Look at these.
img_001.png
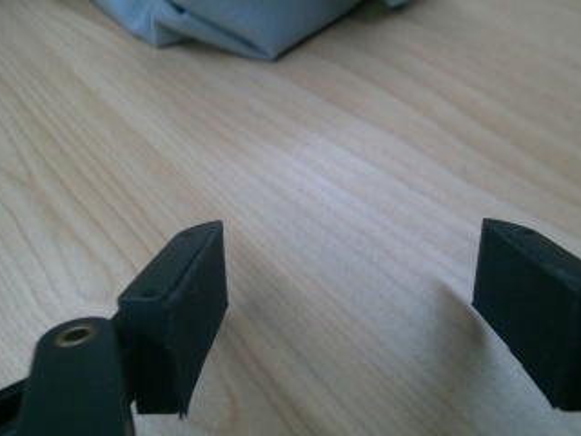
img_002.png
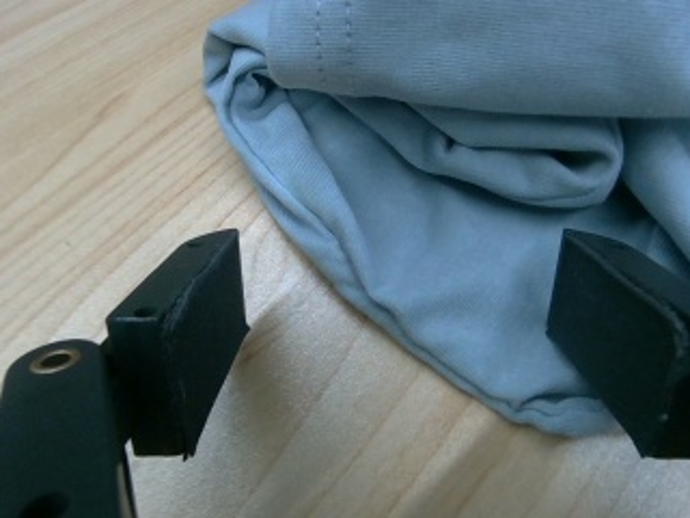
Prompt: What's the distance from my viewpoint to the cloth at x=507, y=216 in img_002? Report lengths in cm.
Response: 9.9

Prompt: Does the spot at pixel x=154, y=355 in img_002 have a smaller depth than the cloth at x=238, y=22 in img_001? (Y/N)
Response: Y.

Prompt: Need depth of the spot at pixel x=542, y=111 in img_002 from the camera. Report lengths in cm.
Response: 9.0

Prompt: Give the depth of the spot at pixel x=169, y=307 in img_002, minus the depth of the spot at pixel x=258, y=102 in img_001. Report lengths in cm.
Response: -7.7

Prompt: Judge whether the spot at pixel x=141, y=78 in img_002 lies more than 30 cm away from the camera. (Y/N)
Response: N.

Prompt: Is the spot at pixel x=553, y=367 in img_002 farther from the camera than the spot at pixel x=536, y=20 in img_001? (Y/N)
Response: N.

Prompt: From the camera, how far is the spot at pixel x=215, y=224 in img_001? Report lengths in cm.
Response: 8.9

